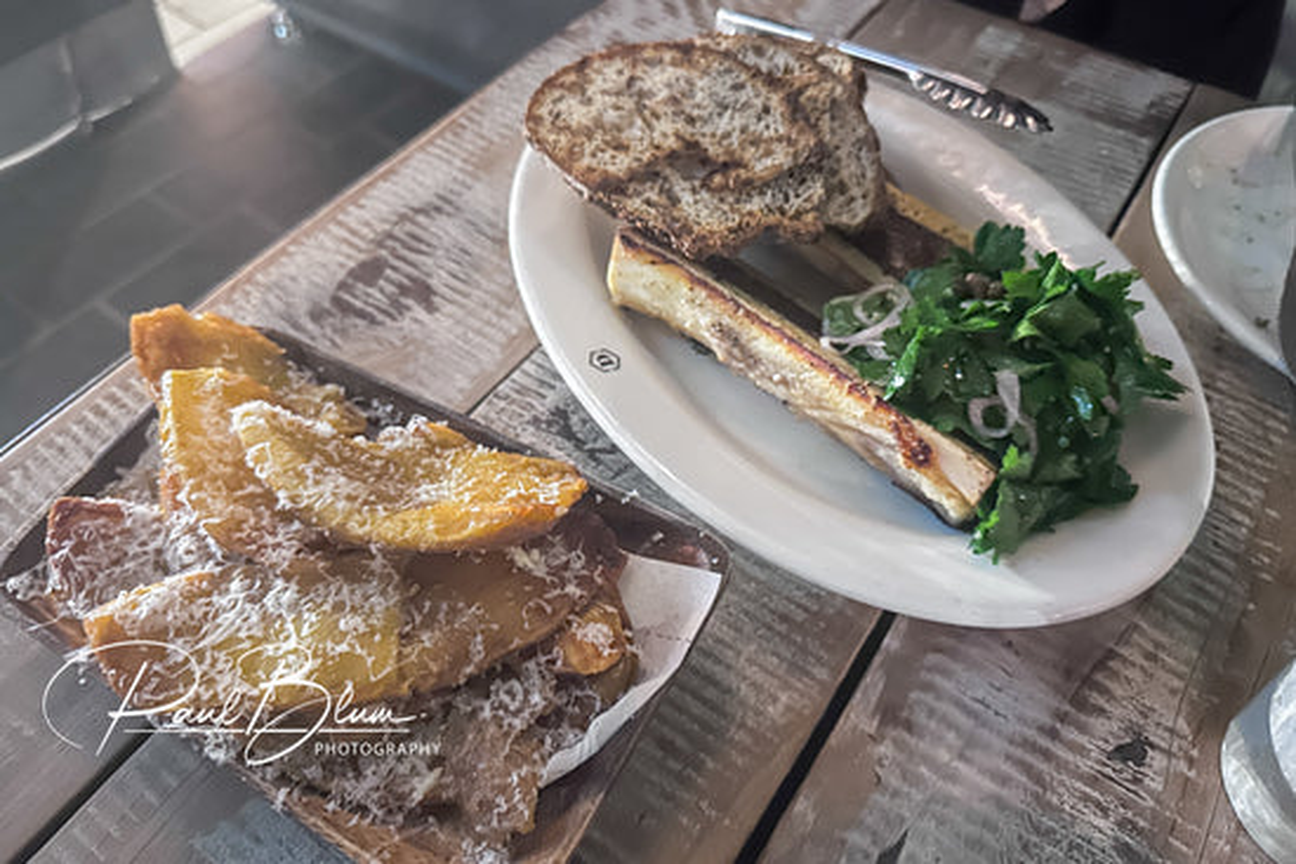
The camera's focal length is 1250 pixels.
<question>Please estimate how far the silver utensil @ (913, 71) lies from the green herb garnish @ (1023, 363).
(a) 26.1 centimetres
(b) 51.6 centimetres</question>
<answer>(a) 26.1 centimetres</answer>
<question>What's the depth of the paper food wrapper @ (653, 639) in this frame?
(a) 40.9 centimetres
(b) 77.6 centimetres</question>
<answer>(a) 40.9 centimetres</answer>
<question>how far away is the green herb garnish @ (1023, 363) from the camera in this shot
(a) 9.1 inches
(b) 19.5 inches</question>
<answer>(b) 19.5 inches</answer>
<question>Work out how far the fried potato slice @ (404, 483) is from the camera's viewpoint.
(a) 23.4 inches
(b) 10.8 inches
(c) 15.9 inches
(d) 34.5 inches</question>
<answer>(c) 15.9 inches</answer>
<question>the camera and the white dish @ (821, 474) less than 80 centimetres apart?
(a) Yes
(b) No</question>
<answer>(a) Yes</answer>
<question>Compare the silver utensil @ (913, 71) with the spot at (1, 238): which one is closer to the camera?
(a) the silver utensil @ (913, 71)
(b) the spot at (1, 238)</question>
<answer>(b) the spot at (1, 238)</answer>
